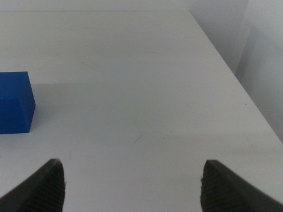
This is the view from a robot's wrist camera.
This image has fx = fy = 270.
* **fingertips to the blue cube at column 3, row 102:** 8.0 inches
